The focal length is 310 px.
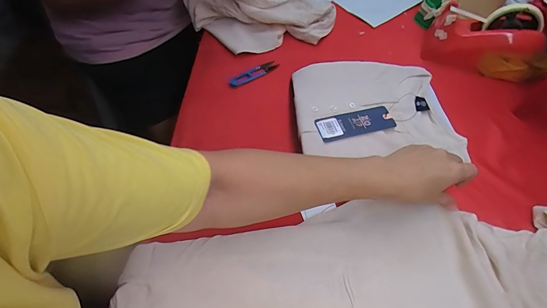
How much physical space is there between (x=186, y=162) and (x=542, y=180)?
536 millimetres

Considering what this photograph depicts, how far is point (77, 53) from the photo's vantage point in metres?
0.718

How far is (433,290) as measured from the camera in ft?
1.270

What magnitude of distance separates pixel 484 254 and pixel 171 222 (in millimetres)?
385

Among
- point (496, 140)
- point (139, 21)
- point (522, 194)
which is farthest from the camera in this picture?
point (139, 21)

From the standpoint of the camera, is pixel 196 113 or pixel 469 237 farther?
pixel 196 113

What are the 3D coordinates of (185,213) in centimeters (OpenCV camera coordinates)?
(-7.3, 5.0, 26.1)

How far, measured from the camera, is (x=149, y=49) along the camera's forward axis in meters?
0.745

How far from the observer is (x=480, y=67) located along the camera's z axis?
593 mm

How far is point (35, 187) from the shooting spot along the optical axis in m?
0.169

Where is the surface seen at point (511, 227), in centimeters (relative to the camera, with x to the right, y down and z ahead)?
(33.9, 10.4, 44.6)

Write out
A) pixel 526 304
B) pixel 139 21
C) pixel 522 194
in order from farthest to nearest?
pixel 139 21 > pixel 522 194 > pixel 526 304

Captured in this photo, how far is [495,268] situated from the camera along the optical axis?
389mm

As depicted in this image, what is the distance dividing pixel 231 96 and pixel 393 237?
1.146 feet

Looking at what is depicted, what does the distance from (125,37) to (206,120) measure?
343 millimetres

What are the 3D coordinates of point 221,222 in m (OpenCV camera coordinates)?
(-0.053, 0.070, 0.321)

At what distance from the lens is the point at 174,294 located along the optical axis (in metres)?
0.368

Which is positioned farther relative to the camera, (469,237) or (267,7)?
(267,7)

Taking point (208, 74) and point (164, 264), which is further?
point (208, 74)

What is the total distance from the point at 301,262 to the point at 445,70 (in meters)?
0.479

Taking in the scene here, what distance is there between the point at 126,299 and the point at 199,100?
325 mm

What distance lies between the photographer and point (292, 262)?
38.1cm

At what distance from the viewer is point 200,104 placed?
21.79 inches
